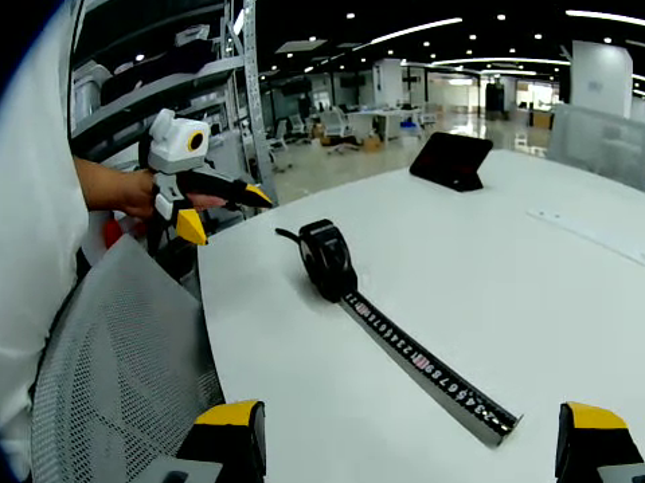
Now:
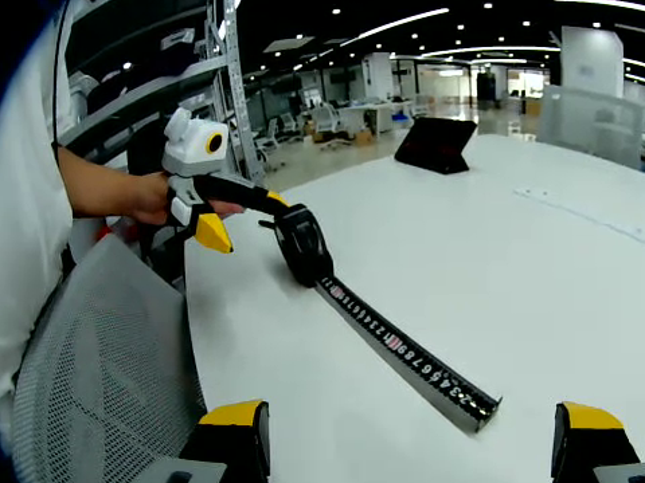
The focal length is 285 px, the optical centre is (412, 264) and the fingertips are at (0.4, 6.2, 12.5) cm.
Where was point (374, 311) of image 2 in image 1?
[400, 331]
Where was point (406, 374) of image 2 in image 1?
[434, 393]
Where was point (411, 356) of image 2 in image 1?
[438, 375]
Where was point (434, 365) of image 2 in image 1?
[460, 384]
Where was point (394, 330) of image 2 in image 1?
[421, 350]
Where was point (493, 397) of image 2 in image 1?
[514, 415]
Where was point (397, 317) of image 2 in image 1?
[421, 336]
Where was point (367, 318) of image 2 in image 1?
[394, 337]
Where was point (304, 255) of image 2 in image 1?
[330, 271]
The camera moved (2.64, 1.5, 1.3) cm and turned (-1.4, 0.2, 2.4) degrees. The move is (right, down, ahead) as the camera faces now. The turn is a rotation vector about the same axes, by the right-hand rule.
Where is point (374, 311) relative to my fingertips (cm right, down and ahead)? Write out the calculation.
Match in image 1: (400, 331)
Lens distortion: small
Without the rotation = (400, 331) rotated by (1.4, -0.2, -2.4) degrees = (402, 324)
Shift in x = 402 - 374 = 28 px
Pixels from centre = 402 - 412 = -10 px
Depth = (focal length × move right - pixels from centre × move ahead) / shift = (285 × 2.64 - (-10) × 1.3) / 28 = (752.4 - (-13)) / 28 = 765.4 / 28 = 27.3 cm
Right of the camera = (x - centre x) × depth / focal length = (374 - 412) × 27.3 / 285 = -3.6 cm
Down from the camera = (y - centre y) × depth / focal length = (311 - 264) × 27.3 / 285 = 4.5 cm
Offset = (right, down, depth) - fingertips = (-3.6, 4.5, 27.3) - (0.4, 6.2, 12.5) = (-4.0, -1.7, 14.8) cm
Between the fingers? no
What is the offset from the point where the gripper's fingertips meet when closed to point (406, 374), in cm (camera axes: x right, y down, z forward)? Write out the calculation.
Match in image 1: (434, 393)
Lens distortion: small
Without the rotation = (434, 393) rotated by (1.4, -0.2, -2.4) degrees = (438, 384)
Shift in x = 438 - 406 = 32 px
Pixels from centre = 438 - 412 = 26 px
Depth = (focal length × move right - pixels from centre × move ahead) / shift = (285 × 2.64 - 26 × 1.3) / 32 = (752.4 - 33.8) / 32 = 718.6 / 32 = 22.5 cm
Right of the camera ≈ -0.5 cm
Down from the camera ≈ 9.2 cm
Offset = (right, down, depth) - fingertips = (-0.5, 9.2, 22.5) - (0.4, 6.2, 12.5) = (-0.9, 3.0, 10.0) cm
Between the fingers? no
